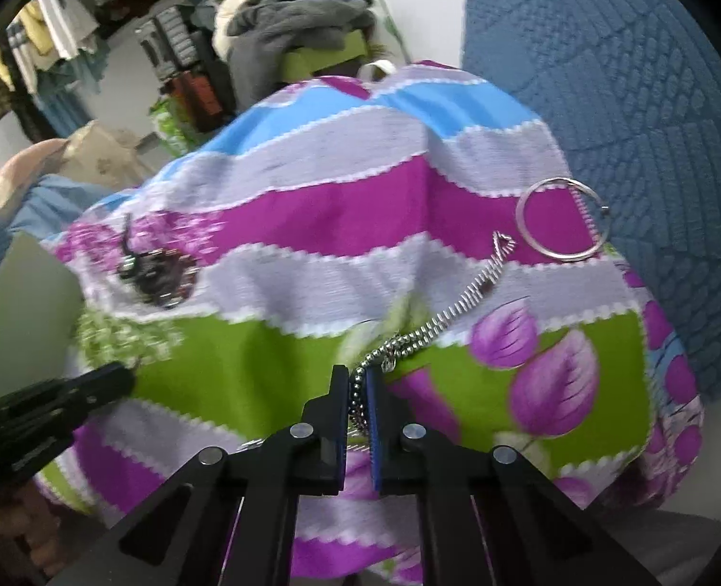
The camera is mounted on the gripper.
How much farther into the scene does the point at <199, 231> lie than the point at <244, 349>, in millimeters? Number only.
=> 74
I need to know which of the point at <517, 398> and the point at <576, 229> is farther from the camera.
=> point at <576, 229>
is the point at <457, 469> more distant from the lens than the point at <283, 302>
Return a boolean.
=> False
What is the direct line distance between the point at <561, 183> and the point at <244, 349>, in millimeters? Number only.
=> 224
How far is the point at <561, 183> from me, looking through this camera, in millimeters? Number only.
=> 158
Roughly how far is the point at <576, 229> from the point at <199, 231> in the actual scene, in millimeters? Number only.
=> 271
